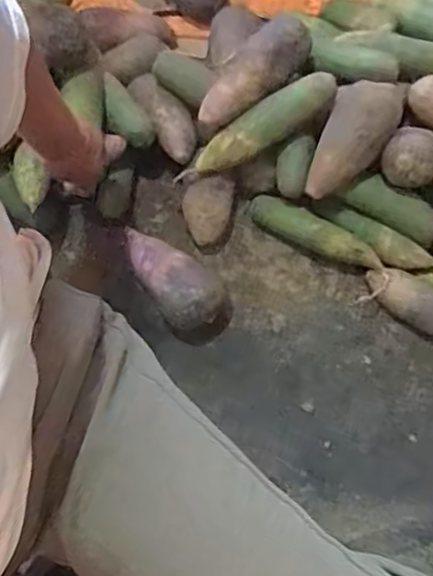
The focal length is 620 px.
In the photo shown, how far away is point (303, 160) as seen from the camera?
0.83 metres

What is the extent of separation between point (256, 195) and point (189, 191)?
102mm

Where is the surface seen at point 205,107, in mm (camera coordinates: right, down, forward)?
(-15, -234, 805)

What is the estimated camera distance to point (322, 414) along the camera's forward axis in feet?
2.72

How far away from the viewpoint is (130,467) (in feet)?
1.36

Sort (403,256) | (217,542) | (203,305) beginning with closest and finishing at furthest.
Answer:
(217,542) < (203,305) < (403,256)

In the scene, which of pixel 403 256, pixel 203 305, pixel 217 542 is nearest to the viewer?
pixel 217 542

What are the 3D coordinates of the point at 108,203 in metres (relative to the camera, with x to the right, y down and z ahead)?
(-0.155, -0.121, 0.876)

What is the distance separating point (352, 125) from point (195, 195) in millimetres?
223

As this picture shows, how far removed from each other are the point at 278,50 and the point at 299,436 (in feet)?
1.65

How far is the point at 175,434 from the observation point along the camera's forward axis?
43.8 cm

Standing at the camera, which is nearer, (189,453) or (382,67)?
(189,453)

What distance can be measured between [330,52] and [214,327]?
40.8 centimetres

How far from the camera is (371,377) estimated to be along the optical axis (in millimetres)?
853

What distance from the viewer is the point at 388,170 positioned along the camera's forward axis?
2.651 ft

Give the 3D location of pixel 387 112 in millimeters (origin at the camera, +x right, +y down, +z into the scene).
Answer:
(209, -215, 775)

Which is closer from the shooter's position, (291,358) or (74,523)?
(74,523)

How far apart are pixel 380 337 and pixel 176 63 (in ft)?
1.56

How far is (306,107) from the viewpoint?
80.6cm

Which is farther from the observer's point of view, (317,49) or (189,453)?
(317,49)

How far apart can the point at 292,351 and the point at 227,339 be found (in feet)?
0.29

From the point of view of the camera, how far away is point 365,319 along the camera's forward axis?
0.88 m

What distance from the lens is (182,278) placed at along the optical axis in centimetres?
79.7
